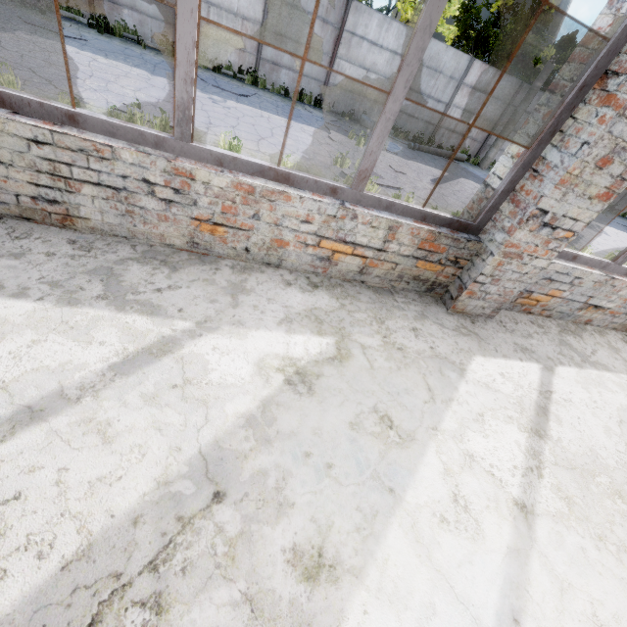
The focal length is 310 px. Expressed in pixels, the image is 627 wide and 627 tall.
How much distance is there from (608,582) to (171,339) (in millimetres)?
2858

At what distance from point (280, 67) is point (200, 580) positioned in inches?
665

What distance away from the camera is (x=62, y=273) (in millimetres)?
2027

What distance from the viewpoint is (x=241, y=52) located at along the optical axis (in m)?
12.9

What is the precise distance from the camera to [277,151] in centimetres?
849

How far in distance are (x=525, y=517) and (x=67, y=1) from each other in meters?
18.5

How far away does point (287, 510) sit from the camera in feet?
4.89

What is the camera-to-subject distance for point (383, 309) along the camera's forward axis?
288cm

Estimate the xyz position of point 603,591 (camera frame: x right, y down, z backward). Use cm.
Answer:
(157, 151, -170)

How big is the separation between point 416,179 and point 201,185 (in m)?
10.5

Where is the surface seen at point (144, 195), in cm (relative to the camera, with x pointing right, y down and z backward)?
(-119, -83, -221)

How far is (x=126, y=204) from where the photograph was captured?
2.24 m

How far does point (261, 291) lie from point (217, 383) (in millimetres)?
910

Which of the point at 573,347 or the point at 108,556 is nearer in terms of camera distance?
the point at 108,556

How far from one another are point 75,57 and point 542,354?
12822 mm

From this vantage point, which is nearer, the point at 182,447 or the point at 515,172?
the point at 182,447

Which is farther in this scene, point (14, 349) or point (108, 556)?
point (14, 349)

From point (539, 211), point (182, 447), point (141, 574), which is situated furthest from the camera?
point (539, 211)

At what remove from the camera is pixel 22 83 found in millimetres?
6469

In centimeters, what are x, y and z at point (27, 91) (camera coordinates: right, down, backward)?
(-575, -447, -631)

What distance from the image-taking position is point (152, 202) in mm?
2250

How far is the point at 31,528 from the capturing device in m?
1.18

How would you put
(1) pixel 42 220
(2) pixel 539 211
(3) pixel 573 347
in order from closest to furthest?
(1) pixel 42 220, (2) pixel 539 211, (3) pixel 573 347
